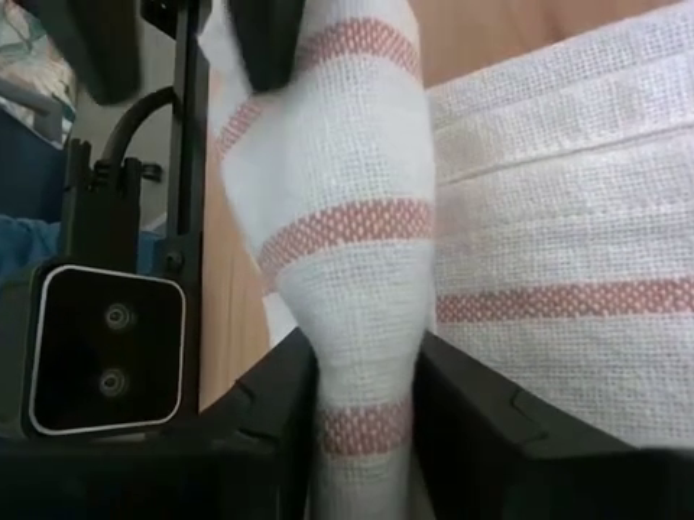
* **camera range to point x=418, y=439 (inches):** 3.7
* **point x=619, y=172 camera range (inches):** 3.7
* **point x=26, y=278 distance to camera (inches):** 4.4
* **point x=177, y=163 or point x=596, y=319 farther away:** point x=177, y=163
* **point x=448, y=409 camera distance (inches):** 3.1
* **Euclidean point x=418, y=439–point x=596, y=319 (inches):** 1.6
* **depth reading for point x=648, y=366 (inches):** 3.5
